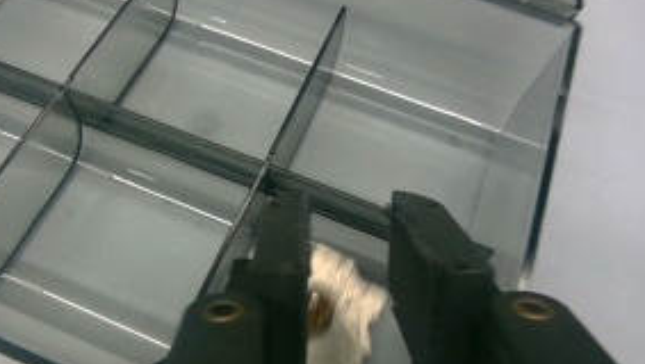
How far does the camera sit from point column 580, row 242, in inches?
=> 6.1 inches
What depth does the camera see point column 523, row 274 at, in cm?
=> 10.0 centimeters
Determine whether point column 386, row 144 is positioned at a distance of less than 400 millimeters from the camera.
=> yes
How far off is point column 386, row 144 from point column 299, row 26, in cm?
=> 5.3 centimeters
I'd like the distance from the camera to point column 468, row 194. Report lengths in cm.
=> 15.6 centimeters
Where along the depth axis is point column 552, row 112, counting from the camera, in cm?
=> 12.2 centimeters
